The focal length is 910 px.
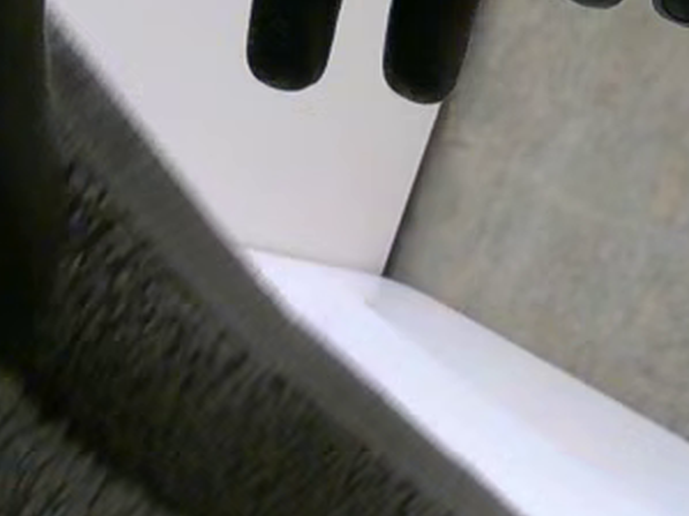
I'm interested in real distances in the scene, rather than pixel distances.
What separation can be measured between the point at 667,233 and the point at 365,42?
29.0 cm

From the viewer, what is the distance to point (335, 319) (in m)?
0.608

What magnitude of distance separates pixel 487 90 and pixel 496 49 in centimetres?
3.7

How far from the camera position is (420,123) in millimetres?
830

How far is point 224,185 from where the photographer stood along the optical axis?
72.2 centimetres

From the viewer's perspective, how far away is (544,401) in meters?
0.585

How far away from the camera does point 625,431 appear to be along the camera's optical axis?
572 mm

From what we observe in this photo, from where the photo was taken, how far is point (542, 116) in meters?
0.749

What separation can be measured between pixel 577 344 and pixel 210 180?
1.007 ft

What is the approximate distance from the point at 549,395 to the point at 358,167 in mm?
291

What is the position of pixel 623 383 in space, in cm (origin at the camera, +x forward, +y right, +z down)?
(64.6, 19.6, 8.9)

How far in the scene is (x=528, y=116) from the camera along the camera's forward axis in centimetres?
76.1

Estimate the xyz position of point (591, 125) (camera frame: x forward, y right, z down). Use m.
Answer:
(0.709, 0.191, -0.103)

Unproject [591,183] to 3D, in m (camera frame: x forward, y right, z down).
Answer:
(0.700, 0.188, -0.057)

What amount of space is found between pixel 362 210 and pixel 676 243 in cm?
28.6

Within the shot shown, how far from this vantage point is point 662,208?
64.6cm

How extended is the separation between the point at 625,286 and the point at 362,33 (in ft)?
0.967

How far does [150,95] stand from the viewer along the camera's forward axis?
25.97 inches
